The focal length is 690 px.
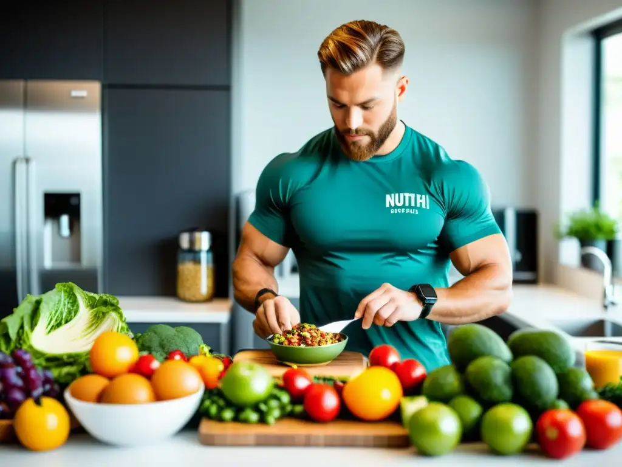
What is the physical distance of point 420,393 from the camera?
1370 mm

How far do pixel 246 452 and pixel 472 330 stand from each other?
0.47 m

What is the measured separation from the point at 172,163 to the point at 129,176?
222 millimetres

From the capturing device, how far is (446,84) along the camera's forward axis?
407 cm

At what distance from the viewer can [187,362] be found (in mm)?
1420

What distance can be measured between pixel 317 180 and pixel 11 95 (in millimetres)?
2139

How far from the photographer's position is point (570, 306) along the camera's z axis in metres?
3.27

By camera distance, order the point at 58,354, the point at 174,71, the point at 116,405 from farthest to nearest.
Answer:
the point at 174,71 > the point at 58,354 > the point at 116,405

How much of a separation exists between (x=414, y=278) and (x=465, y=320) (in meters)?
0.19

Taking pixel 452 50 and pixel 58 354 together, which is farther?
pixel 452 50

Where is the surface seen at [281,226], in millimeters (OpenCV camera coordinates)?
(-89, -21, 2105)

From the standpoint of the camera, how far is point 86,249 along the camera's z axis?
3.49 meters

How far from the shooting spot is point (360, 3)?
4027 mm

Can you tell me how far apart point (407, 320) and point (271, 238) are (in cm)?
51

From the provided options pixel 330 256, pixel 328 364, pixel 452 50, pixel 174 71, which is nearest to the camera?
pixel 328 364

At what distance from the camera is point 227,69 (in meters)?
3.46

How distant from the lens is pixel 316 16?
13.2 feet

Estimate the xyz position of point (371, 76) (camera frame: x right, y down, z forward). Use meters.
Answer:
(0.16, -0.42, 1.85)

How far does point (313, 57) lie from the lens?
4047mm

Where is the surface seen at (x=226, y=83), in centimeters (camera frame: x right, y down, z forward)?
(-42, -75, 347)

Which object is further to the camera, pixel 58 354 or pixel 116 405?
pixel 58 354

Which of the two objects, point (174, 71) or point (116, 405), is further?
point (174, 71)

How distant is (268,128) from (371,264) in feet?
7.29
